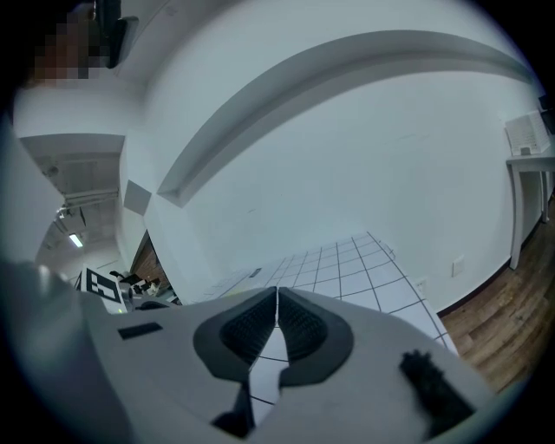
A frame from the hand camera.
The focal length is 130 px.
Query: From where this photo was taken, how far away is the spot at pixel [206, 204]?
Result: Relative to the camera, the spot at pixel [206, 204] sits at a depth of 73.7 centimeters.
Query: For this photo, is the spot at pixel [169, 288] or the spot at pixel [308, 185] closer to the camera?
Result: Between the spot at pixel [169, 288] and the spot at pixel [308, 185], the one that comes first in depth is the spot at pixel [308, 185].
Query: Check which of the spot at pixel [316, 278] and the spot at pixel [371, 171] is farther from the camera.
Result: In this photo, of the spot at pixel [316, 278] and the spot at pixel [371, 171], the more distant one is the spot at pixel [371, 171].
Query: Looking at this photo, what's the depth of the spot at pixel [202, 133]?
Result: Measured from the camera, the spot at pixel [202, 133] is 49.4 centimeters away.
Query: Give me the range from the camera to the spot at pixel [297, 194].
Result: The image puts the spot at pixel [297, 194] at a depth of 54.4 centimeters.
